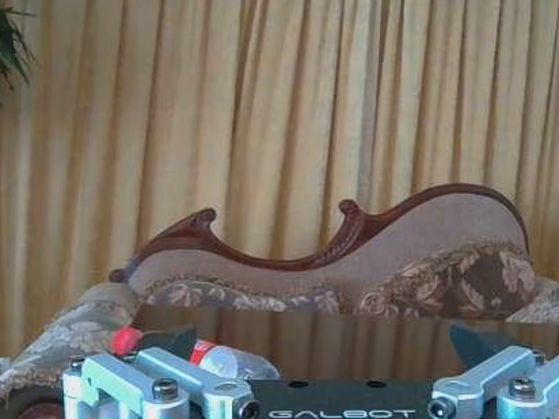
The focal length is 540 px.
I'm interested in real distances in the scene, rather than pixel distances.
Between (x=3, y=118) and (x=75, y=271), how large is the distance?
77.1 centimetres

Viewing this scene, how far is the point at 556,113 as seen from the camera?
2867 millimetres

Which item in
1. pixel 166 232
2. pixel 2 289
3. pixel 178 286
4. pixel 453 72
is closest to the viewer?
pixel 178 286

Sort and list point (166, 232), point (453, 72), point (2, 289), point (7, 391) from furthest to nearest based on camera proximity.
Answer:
point (453, 72), point (2, 289), point (166, 232), point (7, 391)

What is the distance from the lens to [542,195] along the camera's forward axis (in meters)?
2.889

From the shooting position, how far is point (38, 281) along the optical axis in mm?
2518

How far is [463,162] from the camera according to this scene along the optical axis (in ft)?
9.216

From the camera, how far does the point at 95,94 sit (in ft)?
8.225

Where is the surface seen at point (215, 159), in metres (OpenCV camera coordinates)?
(-0.307, -0.241, 2.582)

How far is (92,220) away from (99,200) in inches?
4.00

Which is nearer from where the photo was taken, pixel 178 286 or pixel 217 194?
pixel 178 286

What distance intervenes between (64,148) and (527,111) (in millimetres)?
2363

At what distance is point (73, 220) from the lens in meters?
2.543

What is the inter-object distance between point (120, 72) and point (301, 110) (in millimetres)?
879

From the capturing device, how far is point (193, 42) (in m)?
2.566

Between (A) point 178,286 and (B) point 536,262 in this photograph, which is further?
(B) point 536,262

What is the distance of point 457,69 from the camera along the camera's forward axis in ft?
9.095

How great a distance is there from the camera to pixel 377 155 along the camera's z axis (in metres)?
2.743

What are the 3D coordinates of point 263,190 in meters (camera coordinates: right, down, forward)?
(-0.075, -0.094, 2.644)

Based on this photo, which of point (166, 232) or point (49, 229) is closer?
point (166, 232)

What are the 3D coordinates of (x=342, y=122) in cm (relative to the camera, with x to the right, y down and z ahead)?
(31.6, -43.3, 265.9)

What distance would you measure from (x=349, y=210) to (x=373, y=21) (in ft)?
3.582

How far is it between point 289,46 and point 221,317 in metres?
1.990
